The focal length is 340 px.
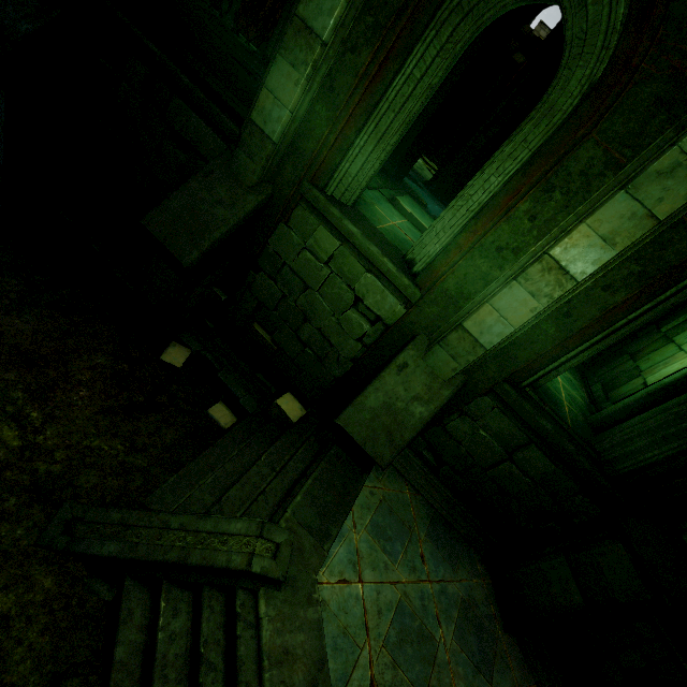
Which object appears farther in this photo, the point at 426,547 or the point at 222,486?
the point at 426,547

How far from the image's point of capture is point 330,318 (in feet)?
18.1

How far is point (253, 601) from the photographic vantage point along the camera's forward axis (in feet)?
11.3

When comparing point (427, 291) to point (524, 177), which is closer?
point (524, 177)

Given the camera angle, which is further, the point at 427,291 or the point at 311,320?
the point at 311,320

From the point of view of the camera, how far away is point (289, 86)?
430 centimetres

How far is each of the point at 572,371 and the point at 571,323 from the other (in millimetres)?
4014

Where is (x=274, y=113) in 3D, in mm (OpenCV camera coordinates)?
(-909, -3022, 4508)

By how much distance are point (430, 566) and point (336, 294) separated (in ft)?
13.8

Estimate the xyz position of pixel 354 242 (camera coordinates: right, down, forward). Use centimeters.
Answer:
(16, -147, 497)

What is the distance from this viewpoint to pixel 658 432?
182 inches

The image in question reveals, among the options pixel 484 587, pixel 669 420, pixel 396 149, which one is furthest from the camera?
pixel 396 149

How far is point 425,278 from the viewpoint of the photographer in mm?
4840

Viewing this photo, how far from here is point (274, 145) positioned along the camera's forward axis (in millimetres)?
4723

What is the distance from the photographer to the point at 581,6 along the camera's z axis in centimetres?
355

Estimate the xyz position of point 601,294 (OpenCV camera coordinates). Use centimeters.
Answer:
(292, -55, 389)

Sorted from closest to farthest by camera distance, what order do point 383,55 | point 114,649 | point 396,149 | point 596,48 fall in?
1. point 114,649
2. point 596,48
3. point 383,55
4. point 396,149

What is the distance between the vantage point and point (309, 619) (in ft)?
11.7

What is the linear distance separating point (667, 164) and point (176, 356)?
688 cm

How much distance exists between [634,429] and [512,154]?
162 inches

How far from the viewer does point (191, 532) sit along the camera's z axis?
370 centimetres

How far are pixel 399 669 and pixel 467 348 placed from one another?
12.4ft

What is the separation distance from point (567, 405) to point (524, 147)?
4.00 m
